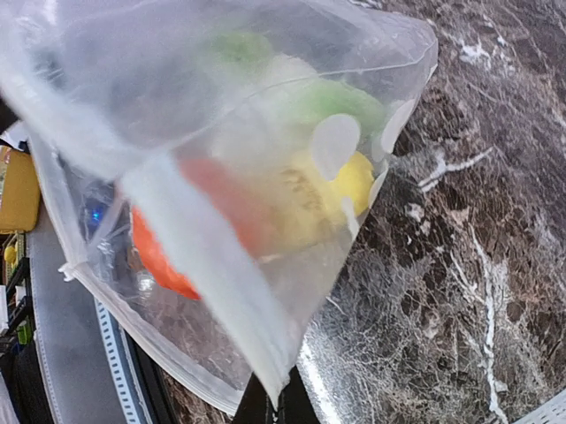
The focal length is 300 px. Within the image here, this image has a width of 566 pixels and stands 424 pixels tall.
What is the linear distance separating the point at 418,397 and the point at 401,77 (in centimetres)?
26.9

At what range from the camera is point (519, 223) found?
0.572 ft

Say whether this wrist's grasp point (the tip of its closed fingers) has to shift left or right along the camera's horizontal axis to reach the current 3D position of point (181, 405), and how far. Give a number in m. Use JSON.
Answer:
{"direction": "left", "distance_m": 0.110}

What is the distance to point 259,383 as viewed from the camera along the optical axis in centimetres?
7.3

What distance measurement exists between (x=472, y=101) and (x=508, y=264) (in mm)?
134

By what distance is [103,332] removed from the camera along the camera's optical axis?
1.283ft

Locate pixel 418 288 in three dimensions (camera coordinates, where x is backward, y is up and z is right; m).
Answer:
(-0.207, -0.057, 0.109)

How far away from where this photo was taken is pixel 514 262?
0.565 ft

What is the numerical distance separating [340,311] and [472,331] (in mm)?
108

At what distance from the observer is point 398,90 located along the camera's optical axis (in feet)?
0.773

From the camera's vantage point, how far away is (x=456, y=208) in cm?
20.2

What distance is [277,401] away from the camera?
0.068 meters

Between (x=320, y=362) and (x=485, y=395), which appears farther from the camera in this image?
(x=320, y=362)

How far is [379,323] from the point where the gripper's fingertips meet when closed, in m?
0.151

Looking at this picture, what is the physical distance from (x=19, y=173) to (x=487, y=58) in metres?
0.904

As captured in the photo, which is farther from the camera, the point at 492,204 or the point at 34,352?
the point at 34,352

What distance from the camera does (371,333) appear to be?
0.218m

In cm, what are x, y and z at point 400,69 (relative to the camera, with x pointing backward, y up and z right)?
(-23.8, 13.0, 11.4)

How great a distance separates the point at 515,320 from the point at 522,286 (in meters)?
0.025

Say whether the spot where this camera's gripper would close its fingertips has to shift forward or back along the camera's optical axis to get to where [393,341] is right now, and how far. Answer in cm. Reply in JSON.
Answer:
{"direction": "forward", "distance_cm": 11.4}

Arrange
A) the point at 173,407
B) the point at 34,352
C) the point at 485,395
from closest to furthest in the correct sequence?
the point at 485,395 → the point at 173,407 → the point at 34,352

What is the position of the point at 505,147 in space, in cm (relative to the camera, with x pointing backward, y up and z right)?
(-18.6, 5.1, 18.1)

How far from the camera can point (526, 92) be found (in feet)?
0.587

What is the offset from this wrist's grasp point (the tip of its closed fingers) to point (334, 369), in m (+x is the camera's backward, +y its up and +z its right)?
(-0.132, -0.079, 0.049)

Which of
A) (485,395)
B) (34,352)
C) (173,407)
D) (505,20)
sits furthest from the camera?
(34,352)

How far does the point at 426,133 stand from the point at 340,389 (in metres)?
0.223

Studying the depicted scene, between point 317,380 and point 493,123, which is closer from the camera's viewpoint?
point 493,123
